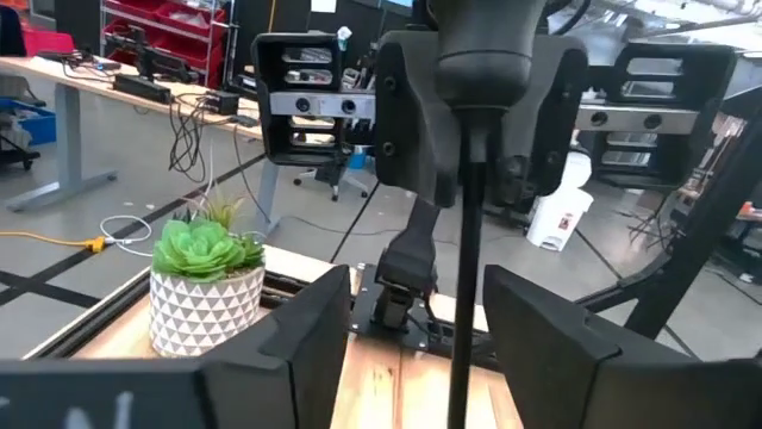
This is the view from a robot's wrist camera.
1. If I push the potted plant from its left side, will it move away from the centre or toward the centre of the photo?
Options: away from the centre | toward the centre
toward the centre
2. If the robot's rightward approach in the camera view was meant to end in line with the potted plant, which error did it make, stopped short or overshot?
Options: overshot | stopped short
overshot
